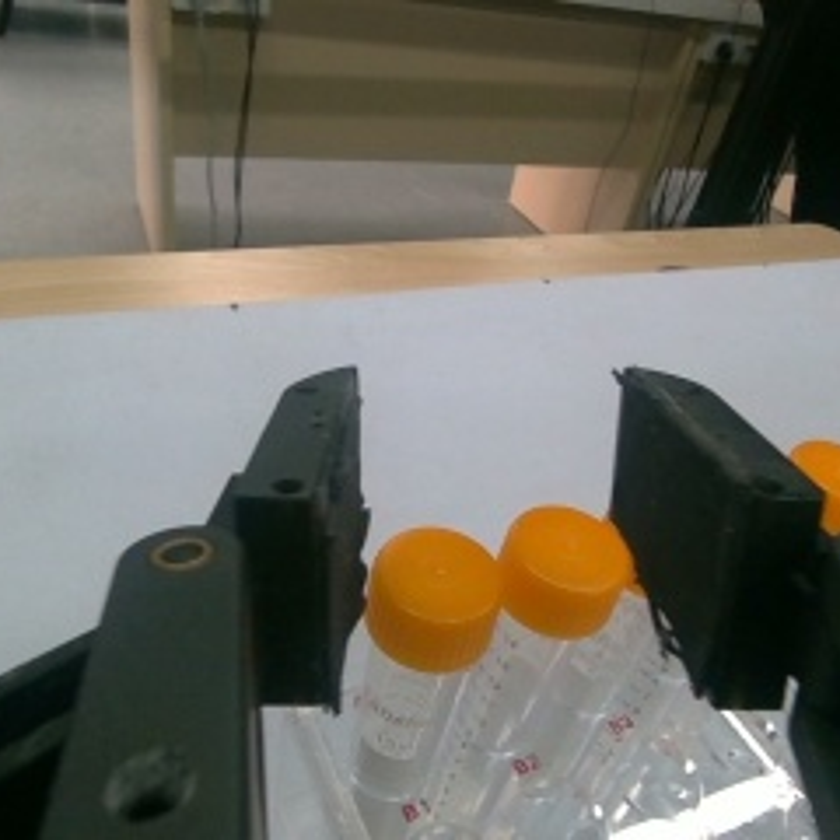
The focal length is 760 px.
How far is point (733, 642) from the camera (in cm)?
8.3
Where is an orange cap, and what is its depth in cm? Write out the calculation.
Location: (435, 575)
Edge pixels: (432, 530), (432, 670)
Size in pixels = 670 - 530 = 140 px
True size ≈ 2.2 cm
Distance = focal length * true size / size in pixels = 760 * 2.2 / 140 = 11.9 cm
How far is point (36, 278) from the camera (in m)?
0.43
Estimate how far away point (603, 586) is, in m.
0.12
